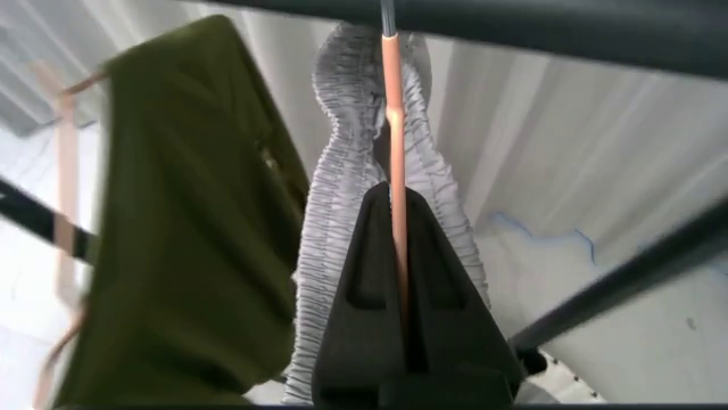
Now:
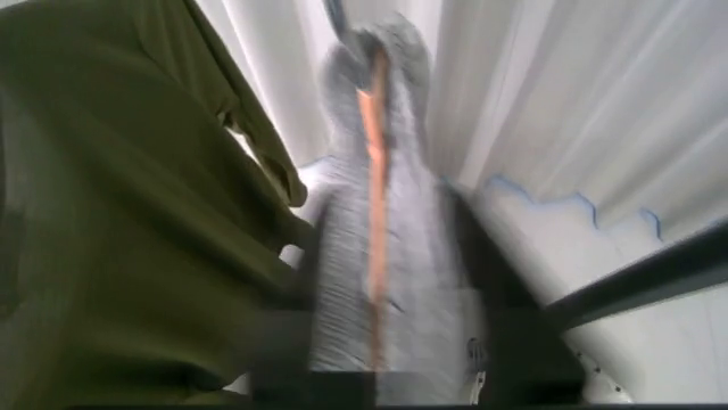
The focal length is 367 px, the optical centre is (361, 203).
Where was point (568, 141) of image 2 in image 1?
[565, 181]
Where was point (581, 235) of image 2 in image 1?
[581, 271]
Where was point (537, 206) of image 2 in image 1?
[537, 243]
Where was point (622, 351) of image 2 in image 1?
[625, 389]
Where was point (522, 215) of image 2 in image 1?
[523, 251]
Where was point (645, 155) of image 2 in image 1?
[638, 195]
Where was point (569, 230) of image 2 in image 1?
[568, 267]
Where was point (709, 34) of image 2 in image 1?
[686, 89]
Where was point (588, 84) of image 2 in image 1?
[582, 129]
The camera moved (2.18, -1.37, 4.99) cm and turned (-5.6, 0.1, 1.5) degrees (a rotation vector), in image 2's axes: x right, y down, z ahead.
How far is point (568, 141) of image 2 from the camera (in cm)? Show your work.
In image 1: (565, 181)
Lens distortion: small
Corrected for the turn = (565, 181) rotated by (5.6, -0.1, -1.5) degrees = (565, 139)
Disparity in x = 565 - 568 = -3 px, too small to triangulate
Estimated depth ~ 97.3 cm
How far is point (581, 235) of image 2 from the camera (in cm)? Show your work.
In image 1: (581, 271)
Lens distortion: small
Corrected for the turn = (581, 271) rotated by (5.6, -0.1, -1.5) degrees = (579, 229)
Disparity in y = 229 - 235 = -6 px, too small to triangulate
Estimated depth ~ 121.6 cm
